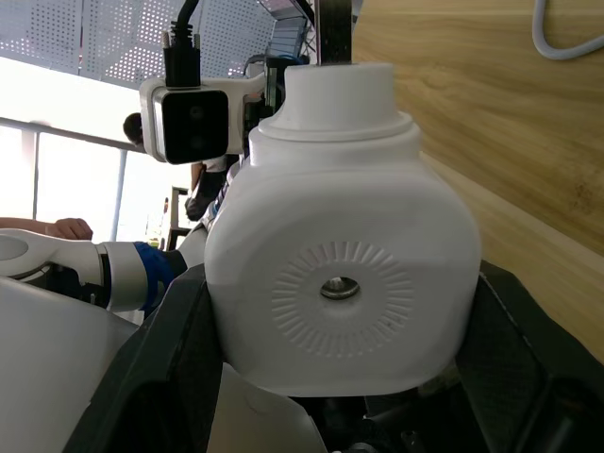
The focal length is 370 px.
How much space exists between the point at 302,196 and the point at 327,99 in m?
0.019

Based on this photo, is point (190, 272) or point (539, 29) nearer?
point (190, 272)

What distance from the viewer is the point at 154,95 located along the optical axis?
0.215 metres

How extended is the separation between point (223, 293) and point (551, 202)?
0.896ft

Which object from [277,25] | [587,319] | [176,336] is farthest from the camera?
[277,25]

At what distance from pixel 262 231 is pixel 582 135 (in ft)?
0.907

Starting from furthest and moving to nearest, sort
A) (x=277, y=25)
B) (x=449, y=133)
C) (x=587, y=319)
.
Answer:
(x=277, y=25)
(x=449, y=133)
(x=587, y=319)

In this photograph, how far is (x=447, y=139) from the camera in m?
0.373

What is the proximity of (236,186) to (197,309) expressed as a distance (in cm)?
2.6

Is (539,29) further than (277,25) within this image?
No

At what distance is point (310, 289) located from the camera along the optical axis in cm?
7.8

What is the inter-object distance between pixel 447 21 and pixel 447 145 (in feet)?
0.480

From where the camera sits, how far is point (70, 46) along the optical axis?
1.197m

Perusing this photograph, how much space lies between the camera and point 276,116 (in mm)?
78

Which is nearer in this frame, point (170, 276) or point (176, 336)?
point (176, 336)

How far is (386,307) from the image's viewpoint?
79mm

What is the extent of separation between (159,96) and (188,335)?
0.183 m

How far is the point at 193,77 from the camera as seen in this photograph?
223mm

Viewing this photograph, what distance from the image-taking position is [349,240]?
0.237 ft

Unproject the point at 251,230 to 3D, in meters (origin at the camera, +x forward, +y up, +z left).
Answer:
(0.070, -0.001, 0.010)

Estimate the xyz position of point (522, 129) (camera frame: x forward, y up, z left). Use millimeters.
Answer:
(295, 79, -176)

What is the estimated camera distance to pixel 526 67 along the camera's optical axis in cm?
30.0

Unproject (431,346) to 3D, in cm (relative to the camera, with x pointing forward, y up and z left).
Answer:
(8.3, -2.7, -2.9)
